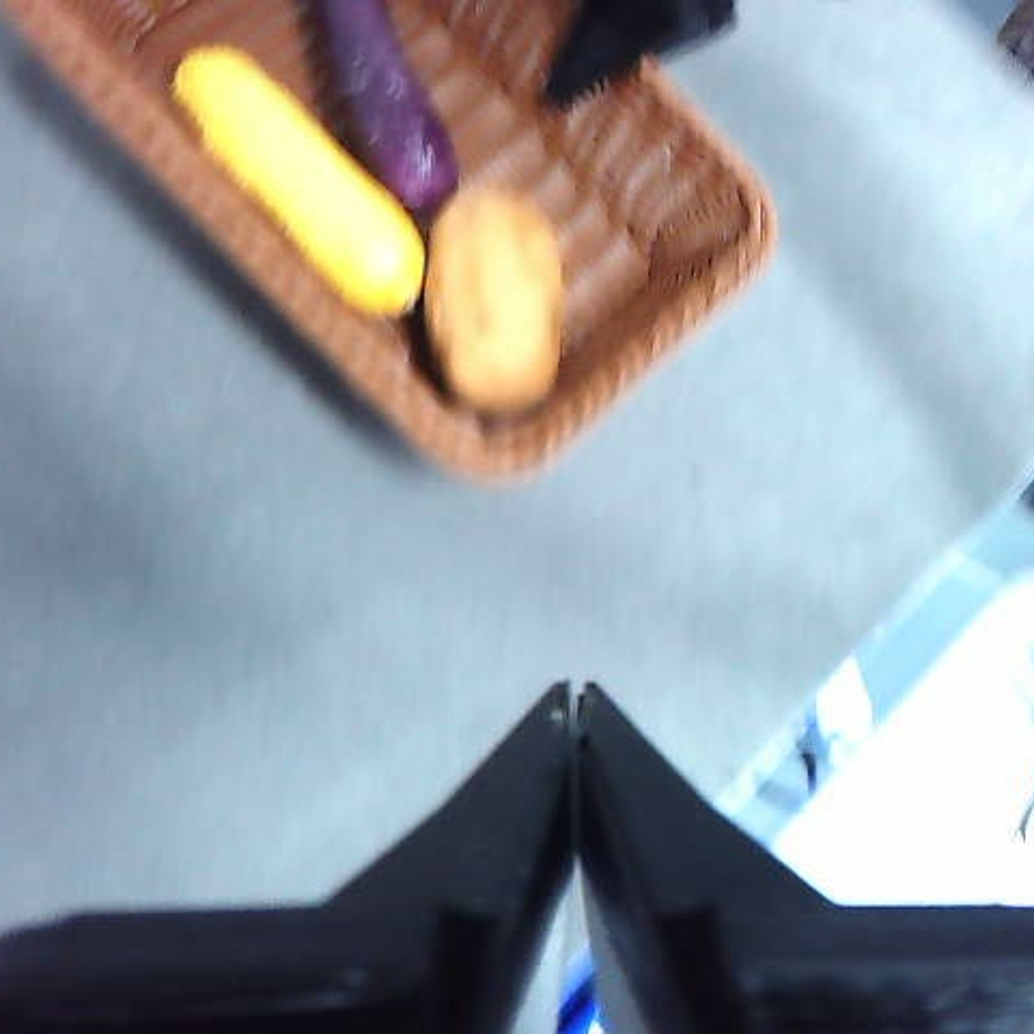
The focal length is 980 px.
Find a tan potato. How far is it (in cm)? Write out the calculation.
Location: (494, 285)
Edges: (493, 190), (493, 412)
Apparent size = 412 - 190 = 222 px
True size ≈ 10.0 cm
Distance from the camera = focal length · true size / apparent size = 980 · 10.0 / 222 = 44.1 cm
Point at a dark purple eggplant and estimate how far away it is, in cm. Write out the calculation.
Location: (397, 138)
Edges: (349, 117), (419, 83)
Apparent size = √((419 - 349)² + (117 - 83)²) = 78 px
True size ≈ 3.7 cm
Distance from the camera = focal length · true size / apparent size = 980 · 3.7 / 78 = 46.5 cm
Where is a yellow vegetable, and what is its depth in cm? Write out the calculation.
Location: (345, 220)
Edges: (182, 60), (417, 295)
Apparent size = √((417 - 182)² + (295 - 60)²) = 332 px
True size ≈ 14.6 cm
Distance from the camera = focal length · true size / apparent size = 980 · 14.6 / 332 = 43.1 cm
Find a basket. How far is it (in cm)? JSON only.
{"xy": [660, 216], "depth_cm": 50.2}
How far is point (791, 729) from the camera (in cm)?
47.5
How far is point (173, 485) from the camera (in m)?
0.427
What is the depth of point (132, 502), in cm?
41.9
